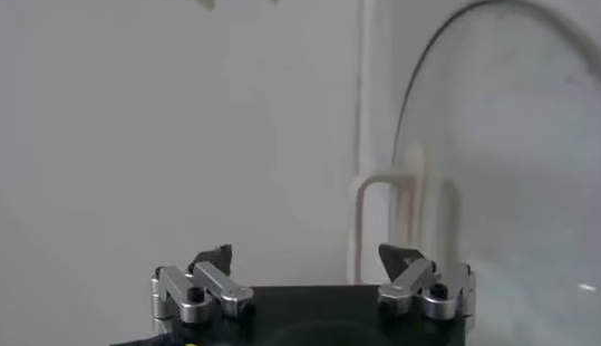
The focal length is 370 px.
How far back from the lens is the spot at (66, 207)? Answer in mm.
approximately 628 mm
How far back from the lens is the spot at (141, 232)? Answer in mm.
approximately 642 mm
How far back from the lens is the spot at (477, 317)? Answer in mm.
approximately 235 mm
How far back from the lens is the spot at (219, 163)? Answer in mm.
approximately 627 mm
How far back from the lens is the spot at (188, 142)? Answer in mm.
approximately 619 mm
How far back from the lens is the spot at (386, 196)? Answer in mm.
approximately 446 mm
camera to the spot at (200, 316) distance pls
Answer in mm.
approximately 150 mm
